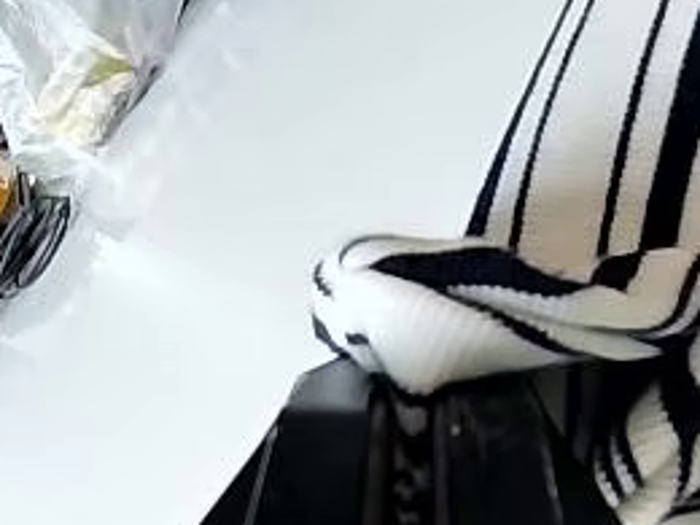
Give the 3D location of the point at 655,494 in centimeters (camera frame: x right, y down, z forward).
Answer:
(3.2, 2.4, 8.2)

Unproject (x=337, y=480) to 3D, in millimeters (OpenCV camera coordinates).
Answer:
(-1, 18, 67)

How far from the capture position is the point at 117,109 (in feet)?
2.537

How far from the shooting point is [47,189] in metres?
0.829

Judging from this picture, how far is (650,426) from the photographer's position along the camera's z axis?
0.081 m

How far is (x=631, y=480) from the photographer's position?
0.266ft

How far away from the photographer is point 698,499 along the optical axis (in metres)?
0.087

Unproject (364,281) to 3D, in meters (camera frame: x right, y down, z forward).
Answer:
(0.002, 0.002, 0.081)

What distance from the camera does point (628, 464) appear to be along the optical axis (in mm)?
81

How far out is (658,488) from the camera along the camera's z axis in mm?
81

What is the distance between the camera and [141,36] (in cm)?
77.6

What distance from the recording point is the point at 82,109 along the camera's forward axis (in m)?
0.767
